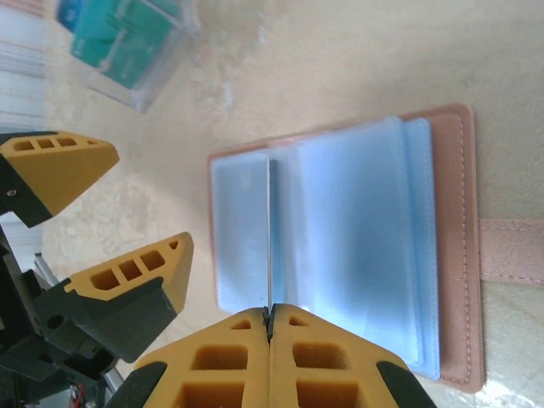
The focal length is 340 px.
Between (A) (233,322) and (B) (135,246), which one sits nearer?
(A) (233,322)

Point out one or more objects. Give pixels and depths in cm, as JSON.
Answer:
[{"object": "card holder", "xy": [450, 256], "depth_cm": 12.4}]

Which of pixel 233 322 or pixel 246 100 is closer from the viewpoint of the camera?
pixel 233 322

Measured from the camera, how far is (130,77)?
0.961ft

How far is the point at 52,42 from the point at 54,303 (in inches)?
21.90

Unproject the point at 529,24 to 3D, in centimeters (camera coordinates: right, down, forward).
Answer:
(8.4, -5.7, 10.7)

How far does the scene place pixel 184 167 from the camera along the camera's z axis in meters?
0.261

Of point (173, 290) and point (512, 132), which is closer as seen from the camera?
point (512, 132)

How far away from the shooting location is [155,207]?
0.976 feet

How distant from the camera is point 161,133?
0.285m

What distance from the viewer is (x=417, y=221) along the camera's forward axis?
12.8 cm

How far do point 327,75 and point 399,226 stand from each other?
0.266 ft

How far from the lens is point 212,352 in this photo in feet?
0.235

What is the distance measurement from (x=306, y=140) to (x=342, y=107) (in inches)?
0.94

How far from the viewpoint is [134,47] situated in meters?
0.267

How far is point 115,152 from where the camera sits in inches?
9.30

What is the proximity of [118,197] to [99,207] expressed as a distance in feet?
0.211

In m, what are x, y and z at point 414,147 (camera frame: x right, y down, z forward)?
(0.056, -0.021, 0.129)
